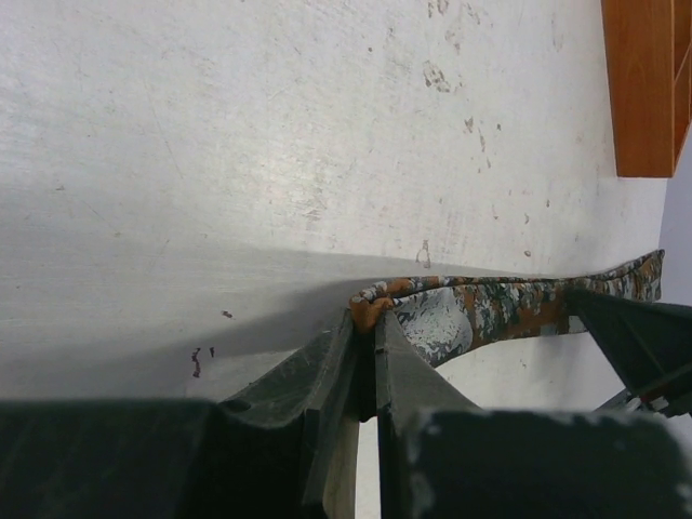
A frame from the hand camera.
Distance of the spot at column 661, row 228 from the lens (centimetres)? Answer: 65.6 cm
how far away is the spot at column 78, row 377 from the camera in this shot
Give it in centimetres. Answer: 11.5 cm
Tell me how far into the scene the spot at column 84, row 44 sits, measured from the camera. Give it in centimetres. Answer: 10.9 cm
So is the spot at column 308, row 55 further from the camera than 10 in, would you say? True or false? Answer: false
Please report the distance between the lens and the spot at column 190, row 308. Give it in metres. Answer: 0.134 m
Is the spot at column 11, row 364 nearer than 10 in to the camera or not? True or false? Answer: true
